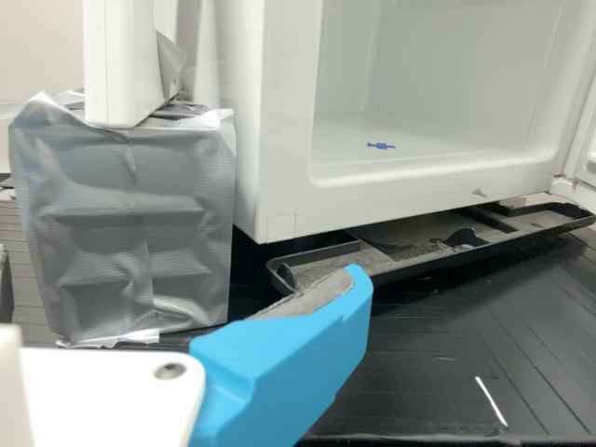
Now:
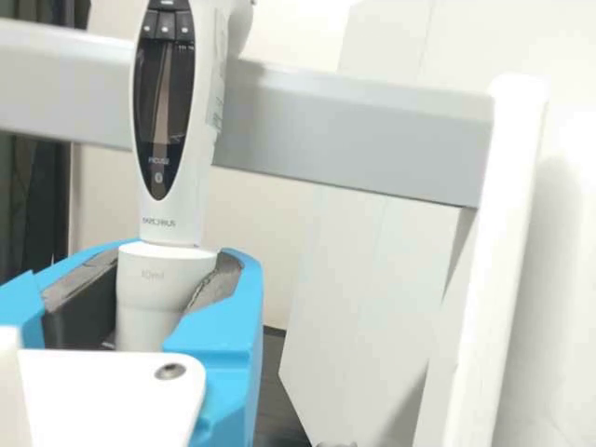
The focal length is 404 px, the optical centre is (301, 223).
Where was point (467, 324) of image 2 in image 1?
out of view
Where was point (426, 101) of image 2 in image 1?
out of view
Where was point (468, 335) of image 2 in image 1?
out of view
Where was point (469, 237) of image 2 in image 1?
out of view
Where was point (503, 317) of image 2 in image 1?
out of view
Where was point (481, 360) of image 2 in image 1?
out of view
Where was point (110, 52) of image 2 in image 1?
out of view
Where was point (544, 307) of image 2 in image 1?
out of view
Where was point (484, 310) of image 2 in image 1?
out of view
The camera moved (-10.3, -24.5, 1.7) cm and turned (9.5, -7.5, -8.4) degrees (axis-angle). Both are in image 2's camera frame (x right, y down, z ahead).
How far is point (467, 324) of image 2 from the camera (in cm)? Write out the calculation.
In image 1: out of view, so can't triangulate
Estimated depth ≈ 17.5 cm
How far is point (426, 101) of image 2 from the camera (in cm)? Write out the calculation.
In image 1: out of view, so can't triangulate
Estimated depth ≈ 18.0 cm
